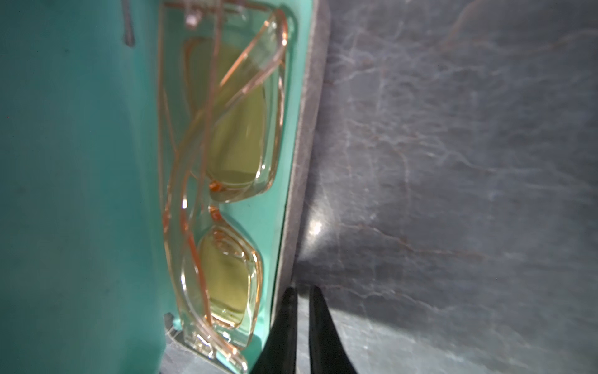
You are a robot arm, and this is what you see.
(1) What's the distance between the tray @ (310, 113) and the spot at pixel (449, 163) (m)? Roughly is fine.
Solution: 0.04m
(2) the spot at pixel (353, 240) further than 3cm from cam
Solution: Yes
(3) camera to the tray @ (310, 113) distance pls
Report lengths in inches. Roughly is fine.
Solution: 3in
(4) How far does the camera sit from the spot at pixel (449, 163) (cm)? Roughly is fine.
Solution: 6cm
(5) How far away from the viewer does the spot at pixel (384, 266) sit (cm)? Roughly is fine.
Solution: 8cm
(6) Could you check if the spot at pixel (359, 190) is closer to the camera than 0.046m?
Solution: No
